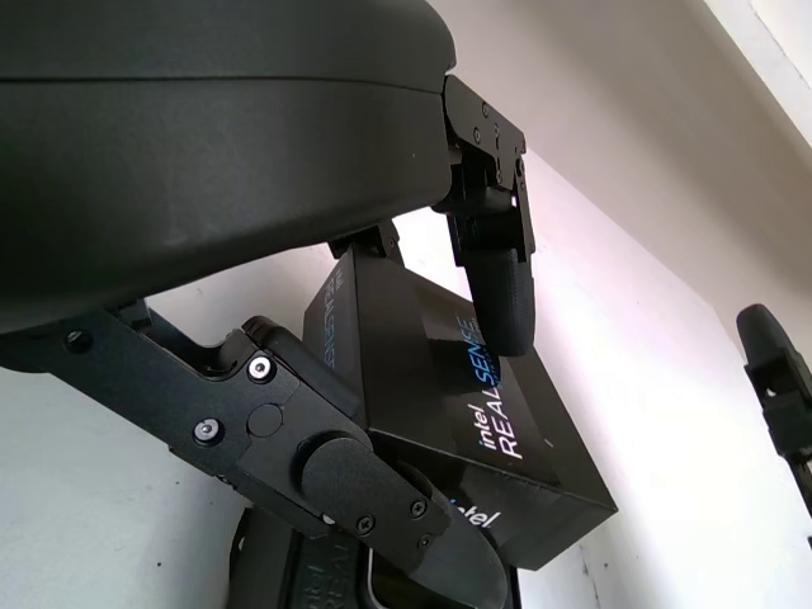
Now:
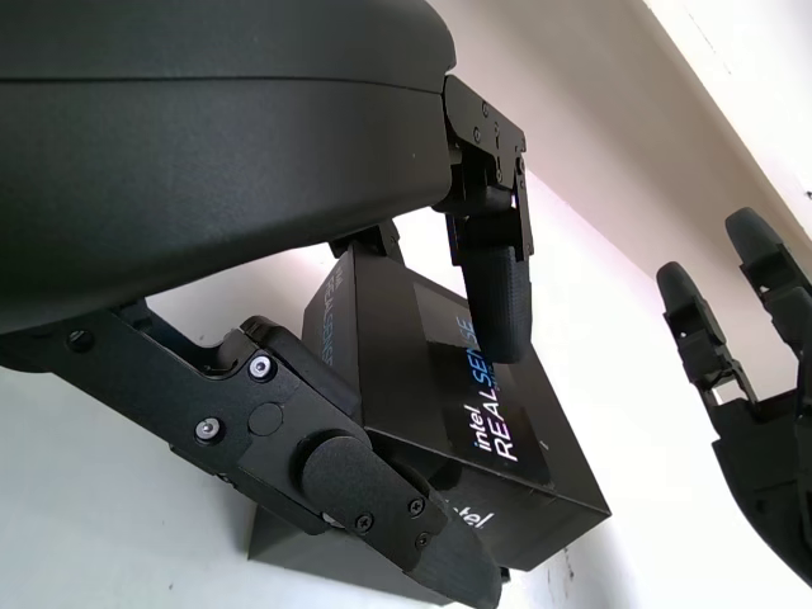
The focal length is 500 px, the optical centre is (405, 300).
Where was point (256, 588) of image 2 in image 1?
out of view
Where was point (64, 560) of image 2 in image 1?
out of view
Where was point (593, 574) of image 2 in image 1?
out of view
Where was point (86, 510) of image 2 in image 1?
out of view
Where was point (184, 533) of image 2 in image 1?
out of view
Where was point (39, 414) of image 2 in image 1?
out of view
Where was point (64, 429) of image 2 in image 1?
out of view
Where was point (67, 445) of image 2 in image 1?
out of view
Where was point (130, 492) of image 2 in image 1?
out of view
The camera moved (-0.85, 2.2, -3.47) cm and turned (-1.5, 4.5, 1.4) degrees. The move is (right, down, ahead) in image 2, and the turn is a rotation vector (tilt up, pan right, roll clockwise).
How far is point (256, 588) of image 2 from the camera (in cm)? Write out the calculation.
Match in image 1: out of view, so can't triangulate
Estimated depth ≈ 16.1 cm
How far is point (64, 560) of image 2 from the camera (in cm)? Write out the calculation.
Match in image 1: out of view, so can't triangulate
Estimated depth ≈ 13.3 cm
